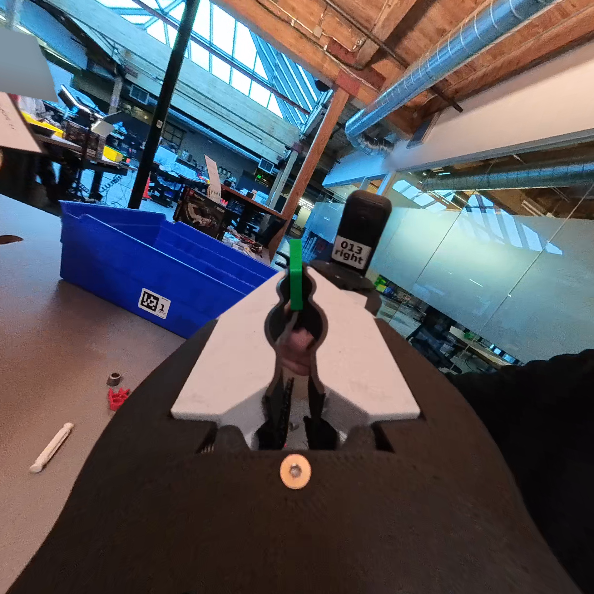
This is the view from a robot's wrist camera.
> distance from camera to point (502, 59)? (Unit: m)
That's 2.563 m.
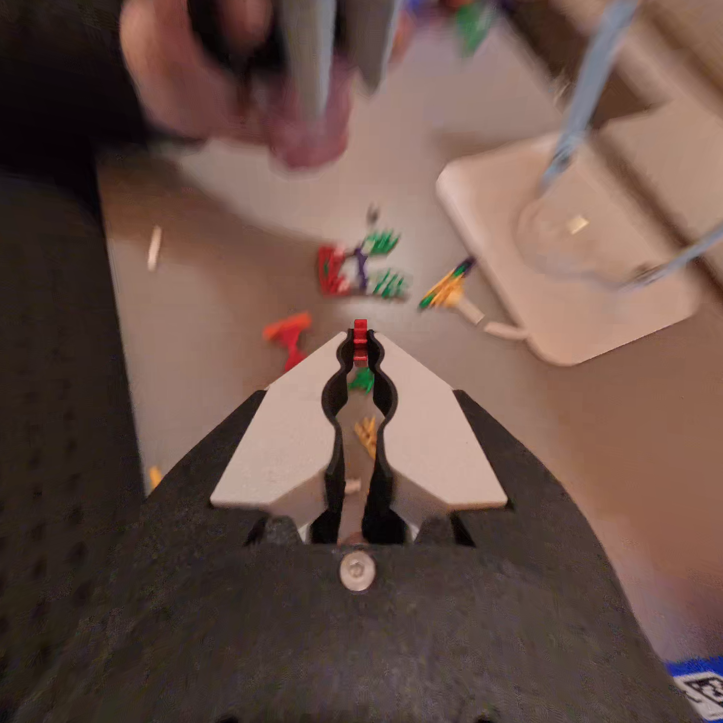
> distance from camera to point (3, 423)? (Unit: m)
That's 0.197 m.
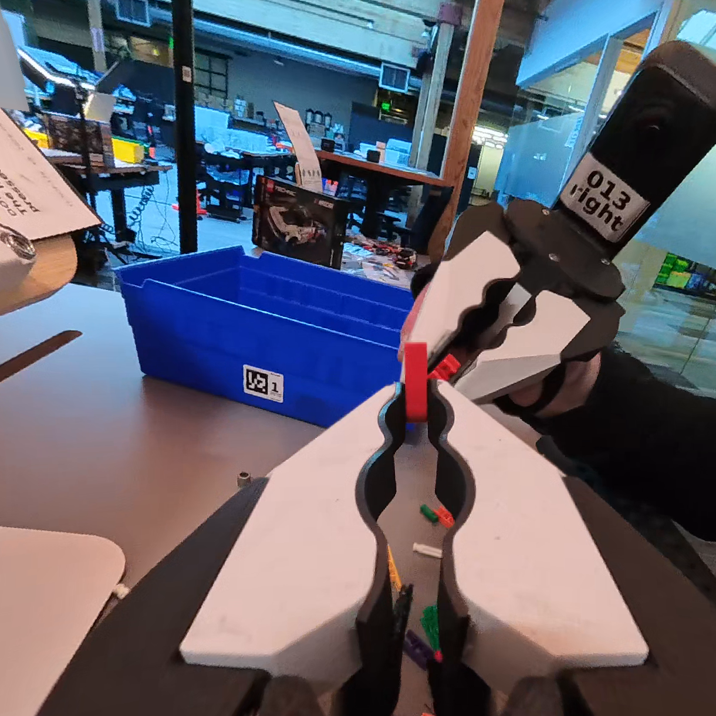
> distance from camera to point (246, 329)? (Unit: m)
That's 0.441 m.
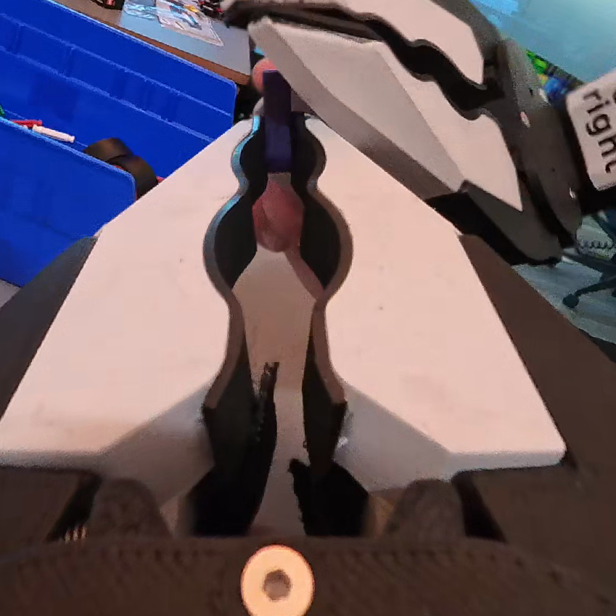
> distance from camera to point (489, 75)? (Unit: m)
That's 0.179 m.
